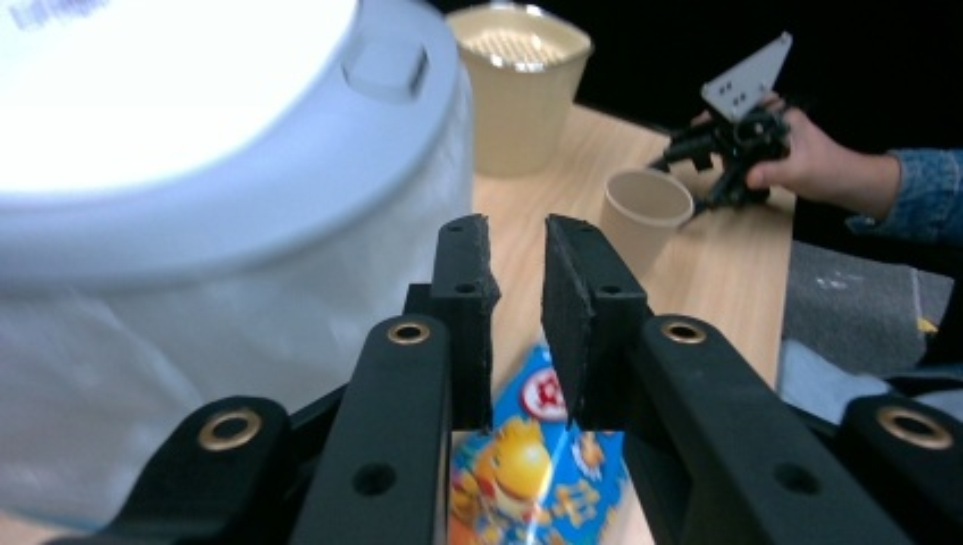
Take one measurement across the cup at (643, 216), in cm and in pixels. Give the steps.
Real span ≈ 6.9 cm
Edges: (607, 186), (668, 237)
Apparent span = sqrt((668 - 607)^2 + (237 - 186)^2) = 80 px
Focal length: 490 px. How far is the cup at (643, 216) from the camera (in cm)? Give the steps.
Depth = focal length * real span / apparent span = 490 * 6.9 / 80 = 42.3 cm
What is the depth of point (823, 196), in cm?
48.6
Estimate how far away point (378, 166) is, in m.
0.120
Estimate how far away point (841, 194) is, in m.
0.480
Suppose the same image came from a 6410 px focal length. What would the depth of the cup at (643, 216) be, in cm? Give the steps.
Depth = focal length * real span / apparent span = 6410 * 6.9 / 80 = 552.9 cm
